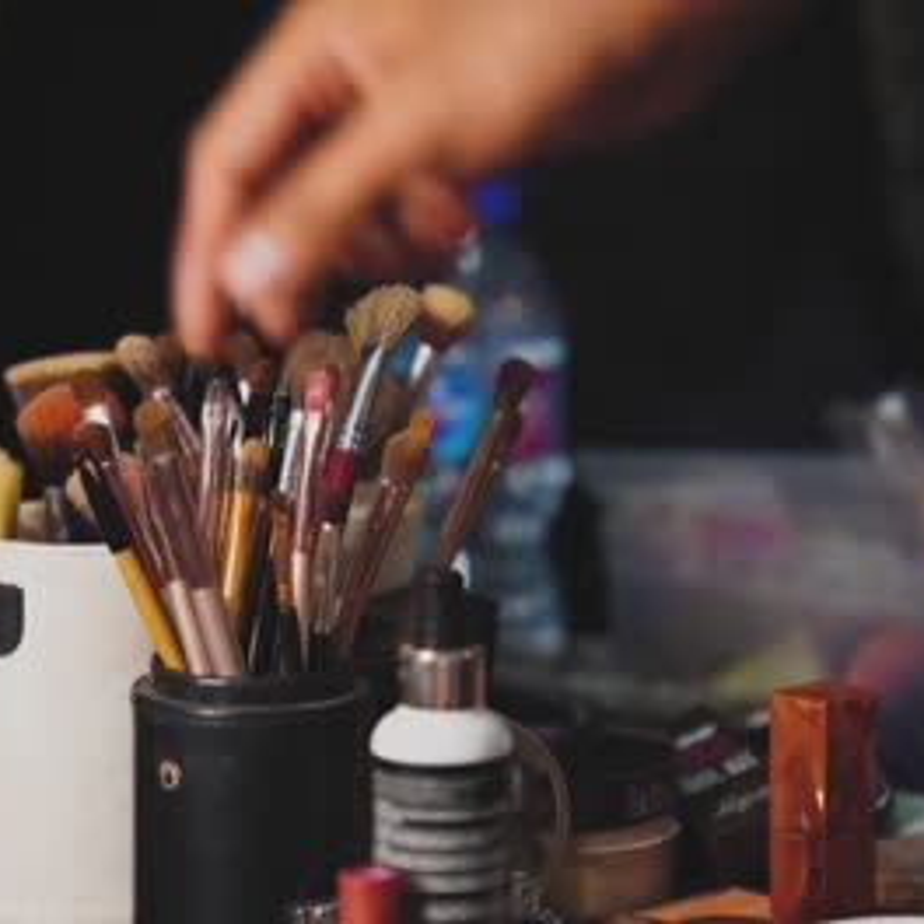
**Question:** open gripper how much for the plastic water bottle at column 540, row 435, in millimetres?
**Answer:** 63 millimetres.

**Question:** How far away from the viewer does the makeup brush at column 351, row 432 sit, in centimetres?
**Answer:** 106.6 centimetres.

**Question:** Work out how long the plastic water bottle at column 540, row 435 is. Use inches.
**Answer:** 9.0 inches.

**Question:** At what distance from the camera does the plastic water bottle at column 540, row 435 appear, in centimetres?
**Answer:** 173.4 centimetres.

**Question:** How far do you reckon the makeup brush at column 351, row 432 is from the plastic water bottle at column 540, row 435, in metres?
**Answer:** 0.676 metres.

